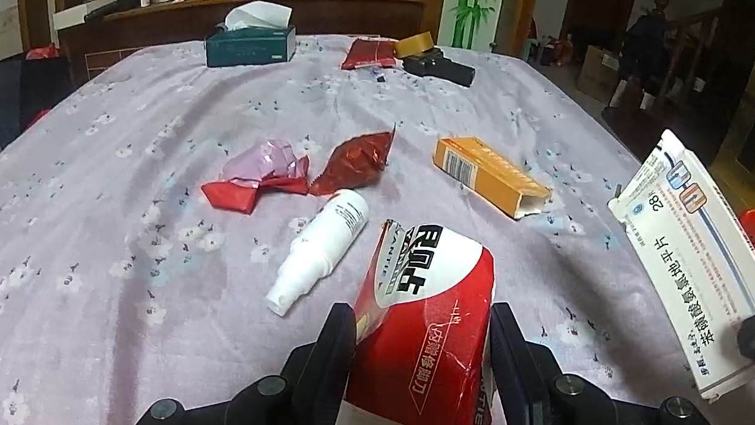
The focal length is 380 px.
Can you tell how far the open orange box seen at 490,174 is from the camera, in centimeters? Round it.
Maybe 30 cm.
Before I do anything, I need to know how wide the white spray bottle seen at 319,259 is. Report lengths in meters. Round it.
Something like 0.03 m.
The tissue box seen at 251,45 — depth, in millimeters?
Looks like 522 mm.
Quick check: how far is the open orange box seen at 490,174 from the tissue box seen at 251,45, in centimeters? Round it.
It comes to 47 cm.
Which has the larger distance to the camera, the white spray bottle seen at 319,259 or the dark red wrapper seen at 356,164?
That's the dark red wrapper.
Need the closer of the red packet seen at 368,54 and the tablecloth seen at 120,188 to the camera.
Looks like the tablecloth.
